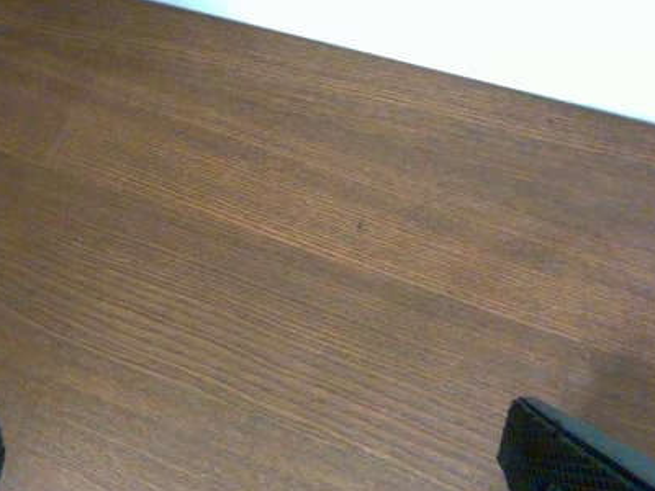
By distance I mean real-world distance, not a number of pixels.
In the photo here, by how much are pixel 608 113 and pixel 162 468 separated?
362 mm

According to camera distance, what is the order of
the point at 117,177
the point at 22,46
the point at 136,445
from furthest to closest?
the point at 22,46 > the point at 117,177 > the point at 136,445

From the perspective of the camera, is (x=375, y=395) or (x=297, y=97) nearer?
(x=375, y=395)

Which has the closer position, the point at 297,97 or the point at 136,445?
the point at 136,445

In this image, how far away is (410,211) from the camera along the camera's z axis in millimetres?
352

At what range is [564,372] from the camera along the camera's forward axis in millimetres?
327

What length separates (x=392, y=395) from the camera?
322 millimetres

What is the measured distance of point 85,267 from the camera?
1.117 feet

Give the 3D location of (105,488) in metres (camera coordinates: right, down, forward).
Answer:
(-0.133, 0.147, 0.305)

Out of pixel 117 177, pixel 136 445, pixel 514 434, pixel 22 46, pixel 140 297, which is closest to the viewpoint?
pixel 514 434

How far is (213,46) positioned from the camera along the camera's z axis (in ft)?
1.263

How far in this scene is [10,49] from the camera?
385 millimetres

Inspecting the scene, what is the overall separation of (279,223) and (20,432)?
212 millimetres

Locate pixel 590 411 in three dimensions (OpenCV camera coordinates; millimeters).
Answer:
(147, 94, 322)

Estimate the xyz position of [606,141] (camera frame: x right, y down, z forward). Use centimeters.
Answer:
(17.7, -6.7, 36.5)

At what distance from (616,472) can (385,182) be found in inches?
11.54

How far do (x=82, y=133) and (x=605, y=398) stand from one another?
1.236 feet

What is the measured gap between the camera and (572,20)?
30.8cm

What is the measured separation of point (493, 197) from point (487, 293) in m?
0.063

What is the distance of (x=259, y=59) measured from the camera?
0.382 meters

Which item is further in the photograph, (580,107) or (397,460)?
(580,107)

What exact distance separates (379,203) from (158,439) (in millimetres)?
203

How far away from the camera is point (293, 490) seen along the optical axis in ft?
1.009
